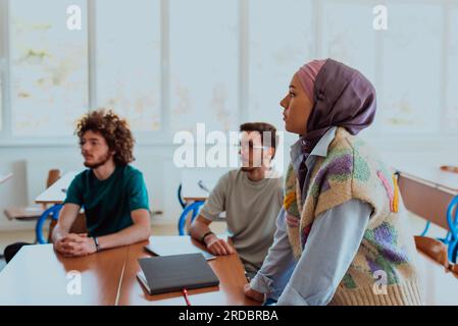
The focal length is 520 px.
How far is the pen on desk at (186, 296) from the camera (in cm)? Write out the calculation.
Endpoints: (183, 288), (188, 305)
Real span: about 4.5 cm
Span in pixels = sqrt((188 - 183)^2 + (305 - 288)^2) = 18 px
Depth = focal length * real span / span in pixels = 520 * 4.5 / 18 = 130.0 cm
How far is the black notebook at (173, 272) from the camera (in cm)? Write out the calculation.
Endpoints: (138, 278), (212, 269)
Real span: about 20.4 cm
Span in pixels = sqrt((212 - 138)^2 + (278 - 269)^2) = 75 px
Depth = focal length * real span / span in pixels = 520 * 20.4 / 75 = 141.4 cm
